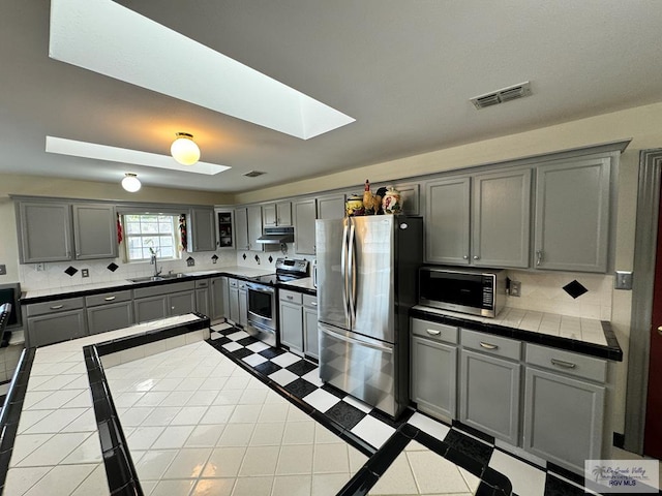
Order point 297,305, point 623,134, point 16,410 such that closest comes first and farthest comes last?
point 16,410
point 623,134
point 297,305

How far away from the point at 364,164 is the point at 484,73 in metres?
1.94

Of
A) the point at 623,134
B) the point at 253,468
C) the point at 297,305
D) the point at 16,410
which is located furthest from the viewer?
the point at 297,305

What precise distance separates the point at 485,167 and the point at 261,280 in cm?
305

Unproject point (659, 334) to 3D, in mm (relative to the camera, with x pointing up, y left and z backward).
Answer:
(-574, -2184, -1819)

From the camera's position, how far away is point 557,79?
4.77 feet

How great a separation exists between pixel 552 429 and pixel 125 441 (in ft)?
7.68

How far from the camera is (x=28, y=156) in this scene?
8.56 feet

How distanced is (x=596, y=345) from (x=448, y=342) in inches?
34.1

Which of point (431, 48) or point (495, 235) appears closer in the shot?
point (431, 48)

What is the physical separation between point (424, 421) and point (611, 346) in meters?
1.40

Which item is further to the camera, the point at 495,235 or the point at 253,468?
the point at 495,235

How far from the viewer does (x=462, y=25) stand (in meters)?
1.08

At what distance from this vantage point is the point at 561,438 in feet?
5.71

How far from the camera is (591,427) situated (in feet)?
5.38

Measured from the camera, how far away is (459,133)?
2.26 meters

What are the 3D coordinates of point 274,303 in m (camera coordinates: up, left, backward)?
(-0.74, 0.75, -3.66)

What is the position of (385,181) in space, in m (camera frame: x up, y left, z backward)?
(0.66, -0.54, -2.70)

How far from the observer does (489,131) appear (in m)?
2.21

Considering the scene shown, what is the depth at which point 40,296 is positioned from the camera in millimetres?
3176

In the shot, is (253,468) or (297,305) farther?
(297,305)

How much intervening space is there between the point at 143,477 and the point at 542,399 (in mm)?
2198

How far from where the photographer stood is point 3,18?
100 cm
